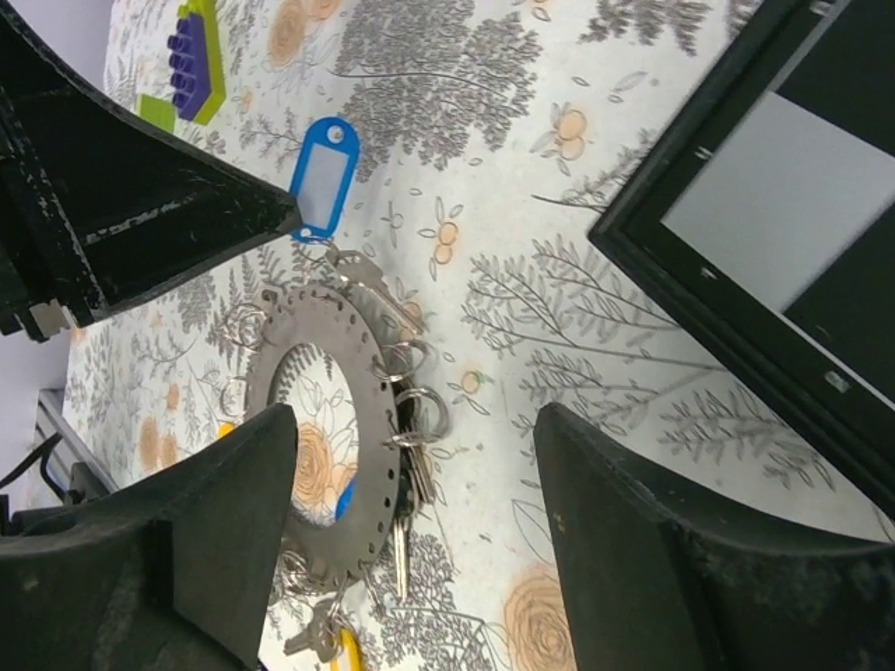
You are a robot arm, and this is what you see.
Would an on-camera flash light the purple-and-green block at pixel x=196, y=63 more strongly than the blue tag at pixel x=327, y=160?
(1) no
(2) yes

1

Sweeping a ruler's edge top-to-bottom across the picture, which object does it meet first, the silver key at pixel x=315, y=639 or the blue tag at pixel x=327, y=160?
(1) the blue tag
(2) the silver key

1

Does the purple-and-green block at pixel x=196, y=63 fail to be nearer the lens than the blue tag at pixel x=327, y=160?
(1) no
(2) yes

2

